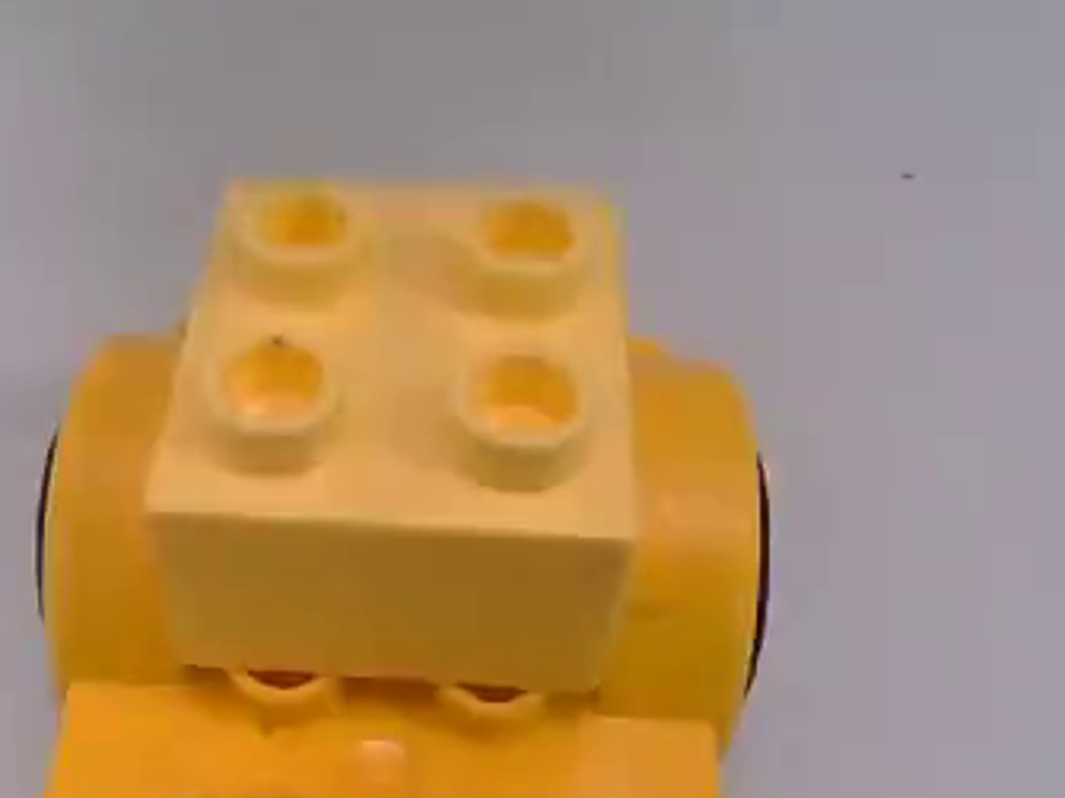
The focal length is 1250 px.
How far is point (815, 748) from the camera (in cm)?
11.6
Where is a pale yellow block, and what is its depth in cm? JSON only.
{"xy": [398, 592], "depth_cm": 8.5}
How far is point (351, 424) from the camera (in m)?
0.085
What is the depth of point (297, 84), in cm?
17.8
